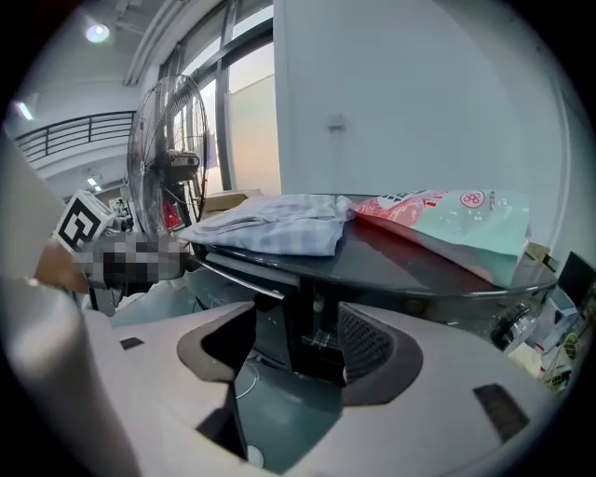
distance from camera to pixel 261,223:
6.1 in
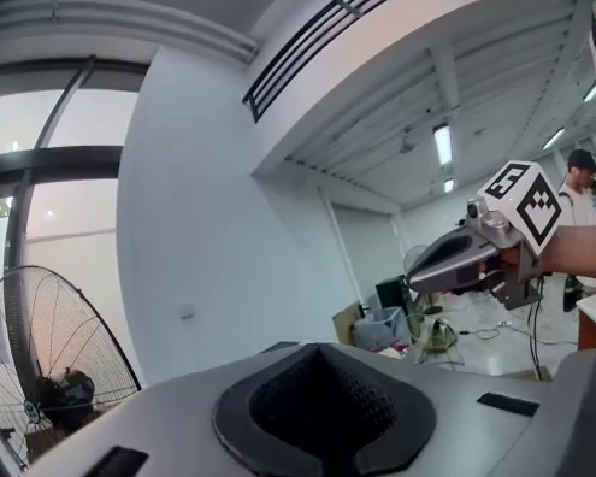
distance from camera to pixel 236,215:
62.0 in
